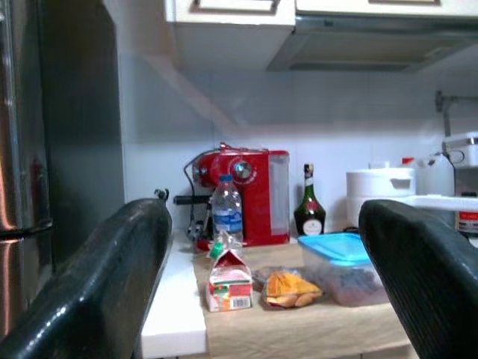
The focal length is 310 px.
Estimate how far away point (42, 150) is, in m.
0.41
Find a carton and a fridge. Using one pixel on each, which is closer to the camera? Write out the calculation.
Carton: at (229, 283), depth ≈ 46.8 cm
Fridge: at (40, 216), depth ≈ 40.0 cm
Compare the depths: 40.0 < 46.8
Closer: fridge
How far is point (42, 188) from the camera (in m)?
0.41
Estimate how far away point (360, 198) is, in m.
0.85
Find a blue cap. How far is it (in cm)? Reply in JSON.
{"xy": [225, 177], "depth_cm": 64.1}
